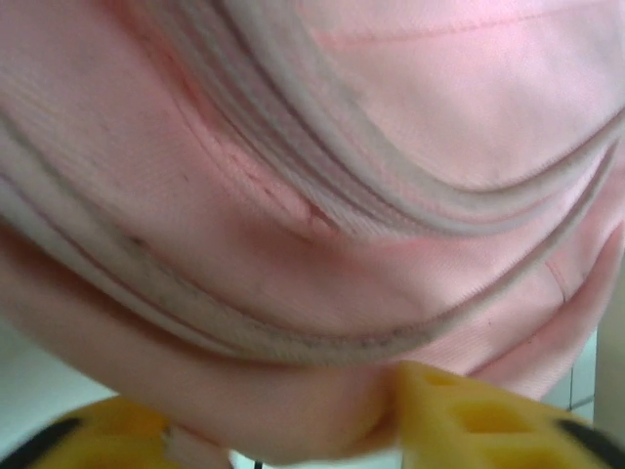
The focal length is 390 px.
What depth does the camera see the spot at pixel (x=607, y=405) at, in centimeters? around 50.2 cm
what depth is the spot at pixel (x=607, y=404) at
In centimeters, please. around 50.2 cm
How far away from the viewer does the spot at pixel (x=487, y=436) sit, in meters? around 0.060 m
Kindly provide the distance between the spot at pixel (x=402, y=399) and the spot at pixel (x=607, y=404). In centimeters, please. around 59.1 cm
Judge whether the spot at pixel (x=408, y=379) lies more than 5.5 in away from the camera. no
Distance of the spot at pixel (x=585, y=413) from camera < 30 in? yes
